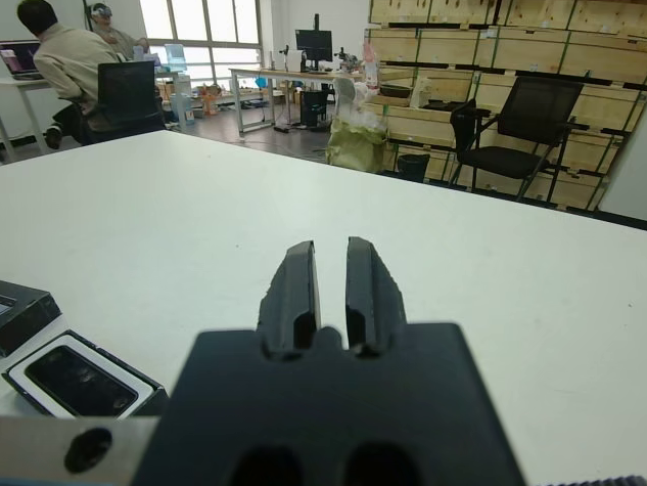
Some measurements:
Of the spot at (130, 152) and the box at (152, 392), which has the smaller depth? box at (152, 392)
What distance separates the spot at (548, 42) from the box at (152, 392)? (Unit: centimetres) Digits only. 297
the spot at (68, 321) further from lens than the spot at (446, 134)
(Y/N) N
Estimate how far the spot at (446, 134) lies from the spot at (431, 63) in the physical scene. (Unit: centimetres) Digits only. 72
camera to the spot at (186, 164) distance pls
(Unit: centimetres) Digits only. 69
